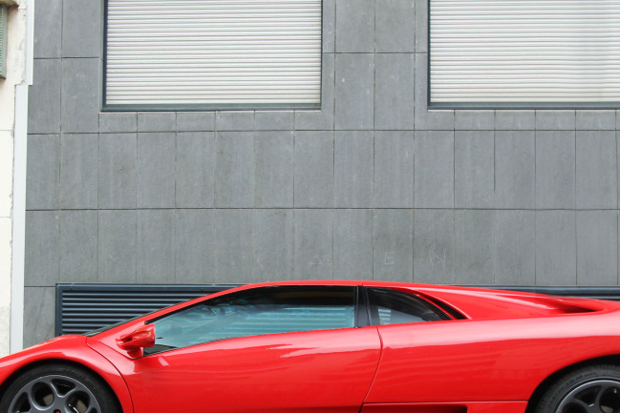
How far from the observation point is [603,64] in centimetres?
1076

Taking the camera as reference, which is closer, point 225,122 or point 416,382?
point 416,382

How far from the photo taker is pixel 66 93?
34.6 ft

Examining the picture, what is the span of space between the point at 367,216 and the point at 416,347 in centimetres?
426

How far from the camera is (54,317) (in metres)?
10.3

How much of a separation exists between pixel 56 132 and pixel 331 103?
270 centimetres

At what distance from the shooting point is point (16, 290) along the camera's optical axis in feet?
33.9

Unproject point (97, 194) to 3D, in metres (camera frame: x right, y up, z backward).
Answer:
(-2.07, 0.12, -10.44)

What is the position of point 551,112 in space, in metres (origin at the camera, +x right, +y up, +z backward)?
(2.27, 0.89, -10.51)

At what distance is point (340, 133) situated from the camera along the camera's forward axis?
10.5 m

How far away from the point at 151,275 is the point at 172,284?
0.75 feet

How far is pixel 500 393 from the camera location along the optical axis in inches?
240

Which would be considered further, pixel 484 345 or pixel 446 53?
pixel 446 53

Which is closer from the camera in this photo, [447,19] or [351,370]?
[351,370]

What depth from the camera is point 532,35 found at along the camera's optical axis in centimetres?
1079

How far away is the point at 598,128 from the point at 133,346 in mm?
5809

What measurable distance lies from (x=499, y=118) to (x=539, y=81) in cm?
62

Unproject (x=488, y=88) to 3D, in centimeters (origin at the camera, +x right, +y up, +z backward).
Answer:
(172, 114, -1071)

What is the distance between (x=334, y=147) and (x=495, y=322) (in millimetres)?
4414

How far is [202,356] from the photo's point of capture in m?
6.28

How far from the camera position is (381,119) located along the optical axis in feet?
34.4
